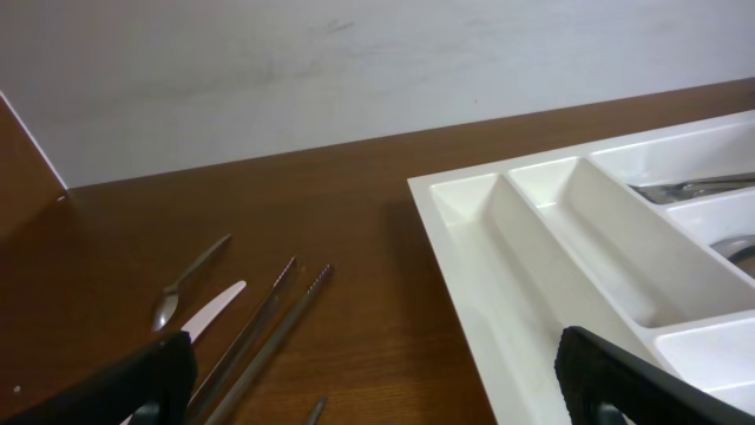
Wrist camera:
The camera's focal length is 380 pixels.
Q: Compute the distance along the gripper's forward axis from the finger tips to the metal utensil at (166, 305).
Options: 0.510m | 0.212m | 0.329m | 0.136m
A: 0.212m
Q: Looking at the image, is the tray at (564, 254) situated on the gripper's left or right?
Options: right | left
A: right
Q: How far in front of the tool tip does the tray sit along the approach axis, ignoring sideways offset?
Options: 0.039m | 0.064m | 0.104m | 0.171m
A: 0.171m
Q: Determine if the metal utensil at (166, 305) is positioned left of the end effector.
Options: No | Yes
A: Yes
